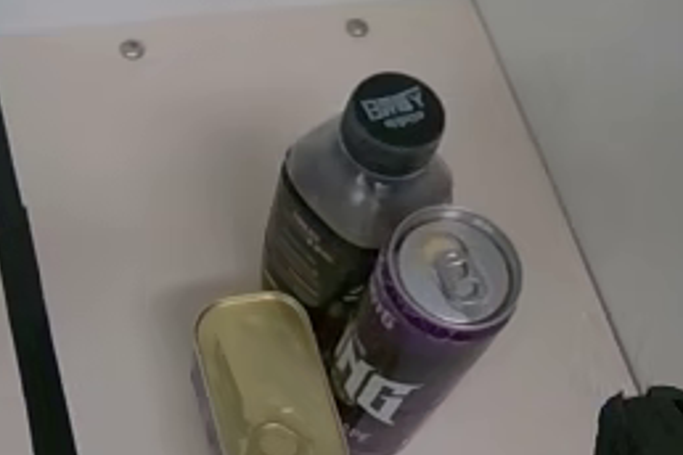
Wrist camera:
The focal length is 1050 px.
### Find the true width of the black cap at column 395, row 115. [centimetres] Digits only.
3.7

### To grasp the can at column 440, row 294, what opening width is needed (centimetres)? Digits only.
5.2

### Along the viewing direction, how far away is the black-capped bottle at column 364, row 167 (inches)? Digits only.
16.5

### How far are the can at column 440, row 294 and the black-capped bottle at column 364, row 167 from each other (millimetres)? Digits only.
63

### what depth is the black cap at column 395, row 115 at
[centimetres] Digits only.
41.2

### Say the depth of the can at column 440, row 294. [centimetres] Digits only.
39.9

